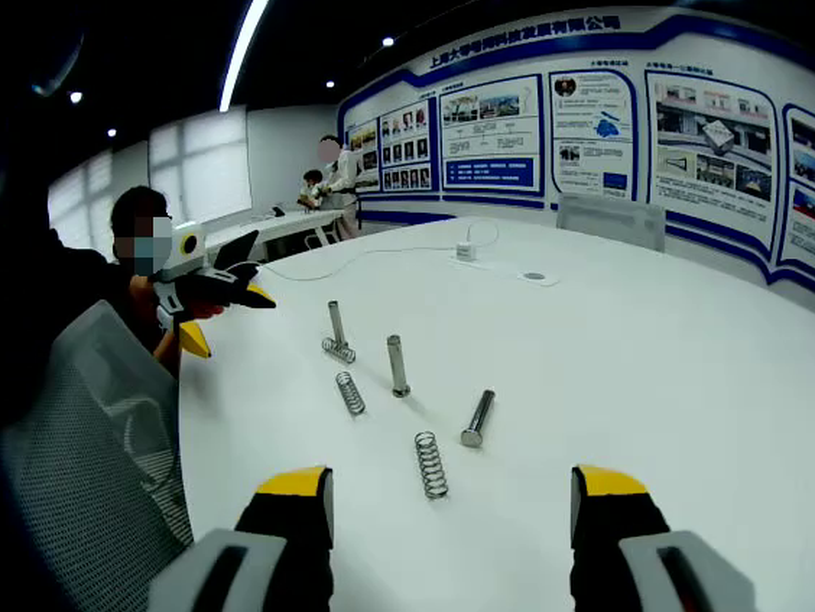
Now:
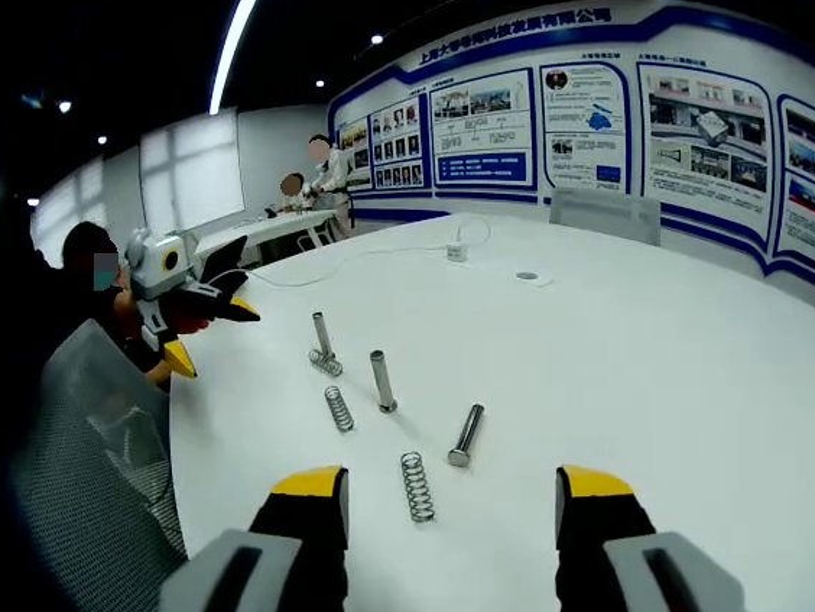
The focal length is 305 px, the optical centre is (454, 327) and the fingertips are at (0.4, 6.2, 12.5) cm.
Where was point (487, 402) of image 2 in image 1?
[497, 389]
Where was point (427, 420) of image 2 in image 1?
[439, 404]
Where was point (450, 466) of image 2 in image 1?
[462, 446]
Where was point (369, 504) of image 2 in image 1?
[380, 483]
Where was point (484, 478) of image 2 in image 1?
[496, 459]
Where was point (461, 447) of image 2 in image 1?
[474, 429]
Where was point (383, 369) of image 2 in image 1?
[399, 354]
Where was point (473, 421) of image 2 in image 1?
[484, 406]
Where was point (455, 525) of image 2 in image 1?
[467, 504]
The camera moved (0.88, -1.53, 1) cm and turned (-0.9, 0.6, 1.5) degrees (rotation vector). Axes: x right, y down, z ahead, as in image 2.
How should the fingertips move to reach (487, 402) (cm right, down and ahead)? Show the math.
Same point in image 1: (497, 389)
Lens distortion: too large to triangulate
Depth ≈ 26.6 cm
Right of the camera ≈ 3.0 cm
Down from the camera ≈ 6.8 cm
From the fingertips = (right, down, depth) − fingertips = (3.0, 6.8, 26.6) − (0.4, 6.2, 12.5) = (2.6, 0.6, 14.1) cm
Would closing now pinch that exact spot? no
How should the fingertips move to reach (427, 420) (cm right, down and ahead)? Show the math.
Same point in image 1: (439, 404)
Lens distortion: too large to triangulate
Depth ≈ 25.0 cm
Right of the camera ≈ -2.3 cm
Down from the camera ≈ 7.9 cm
From the fingertips = (right, down, depth) − fingertips = (-2.3, 7.9, 25.0) − (0.4, 6.2, 12.5) = (-2.7, 1.7, 12.5) cm
Would closing now pinch that exact spot? no
